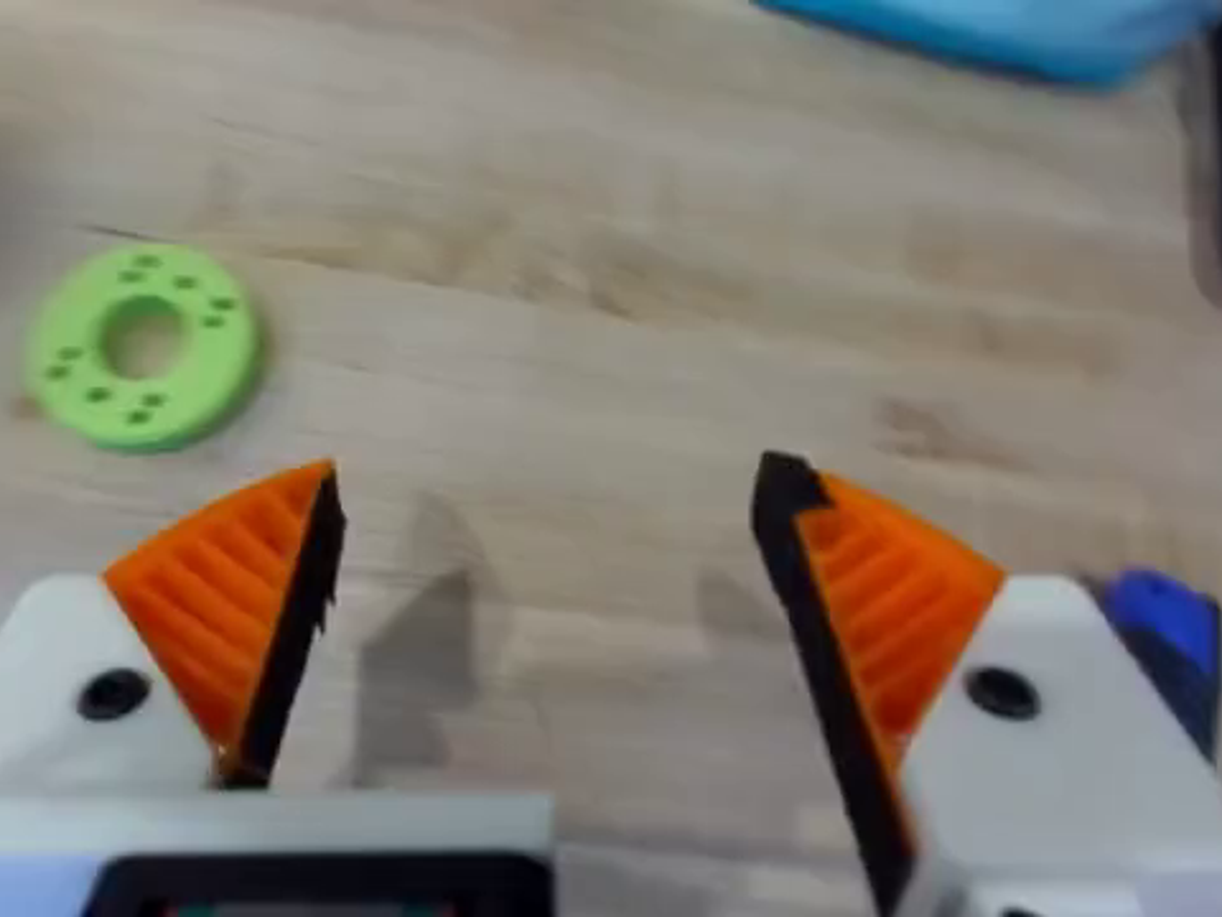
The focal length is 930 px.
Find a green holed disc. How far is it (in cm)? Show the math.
Location: (136, 411)
Opposite edges: (29, 347), (258, 347)
Span in the image = 258 - 29 = 229 px
True span ~ 9.0 cm
Depth = focal length * true span / span in the image = 930 * 9.0 / 229 = 36.6 cm
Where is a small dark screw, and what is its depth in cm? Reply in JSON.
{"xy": [113, 696], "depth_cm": 14.3}
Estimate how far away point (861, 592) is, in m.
0.186
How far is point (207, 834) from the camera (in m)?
0.113
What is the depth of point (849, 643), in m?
0.178
